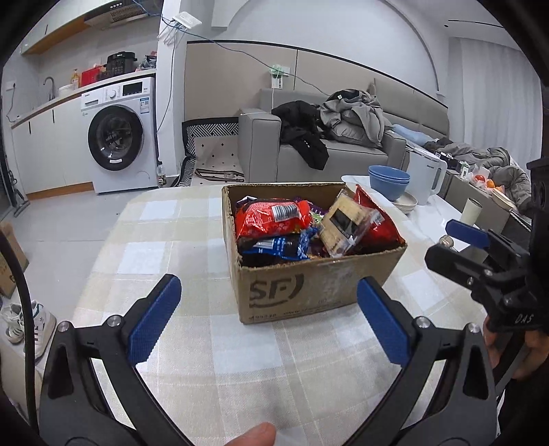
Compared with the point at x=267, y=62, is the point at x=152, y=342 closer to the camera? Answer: Yes.
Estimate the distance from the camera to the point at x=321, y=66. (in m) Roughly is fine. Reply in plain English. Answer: The depth is 2.3 metres.
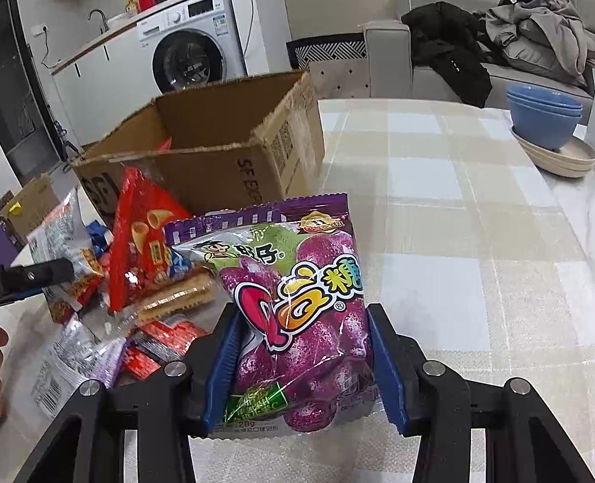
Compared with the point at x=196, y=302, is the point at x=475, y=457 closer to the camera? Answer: Yes.
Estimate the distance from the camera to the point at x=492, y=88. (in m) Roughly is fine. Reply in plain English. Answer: The depth is 1.0 metres.
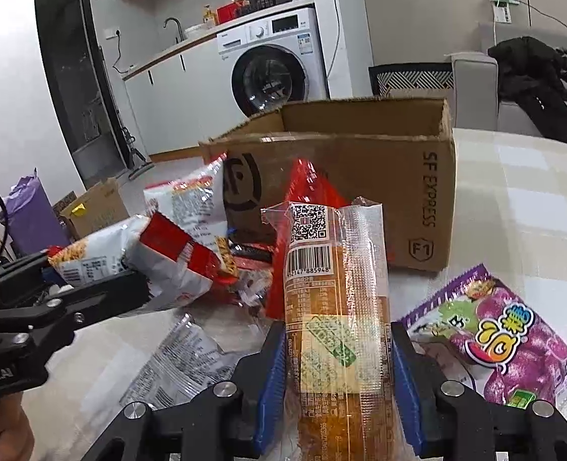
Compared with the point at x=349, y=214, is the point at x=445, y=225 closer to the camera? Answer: No.
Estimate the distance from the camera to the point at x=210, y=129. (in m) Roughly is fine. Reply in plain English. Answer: The depth is 2.2 metres.
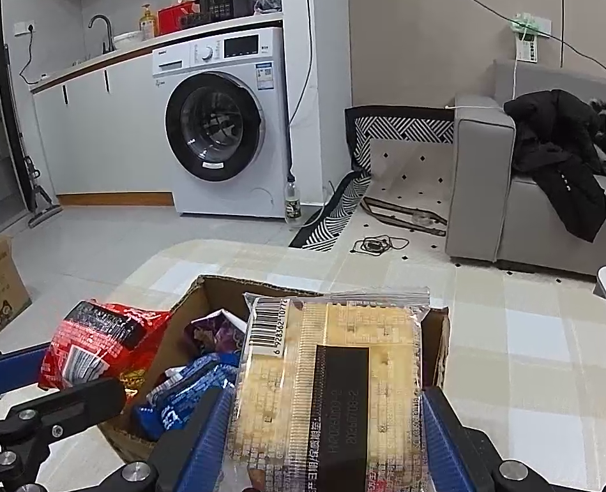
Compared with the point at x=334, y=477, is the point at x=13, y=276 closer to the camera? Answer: No.
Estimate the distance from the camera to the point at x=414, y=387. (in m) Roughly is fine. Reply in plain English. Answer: The depth is 0.1 metres.
